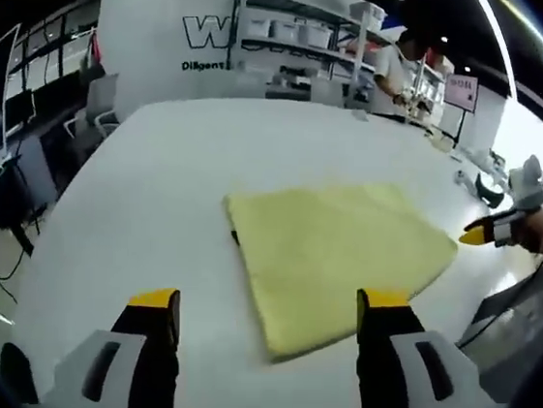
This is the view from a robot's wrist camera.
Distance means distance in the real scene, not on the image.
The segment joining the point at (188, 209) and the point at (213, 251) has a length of 5.0 cm.
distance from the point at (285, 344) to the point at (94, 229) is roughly 20.3 cm
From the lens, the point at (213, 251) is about 15.7 cm away.
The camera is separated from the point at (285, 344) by 11.6 cm.
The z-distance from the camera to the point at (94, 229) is 14.9 cm.
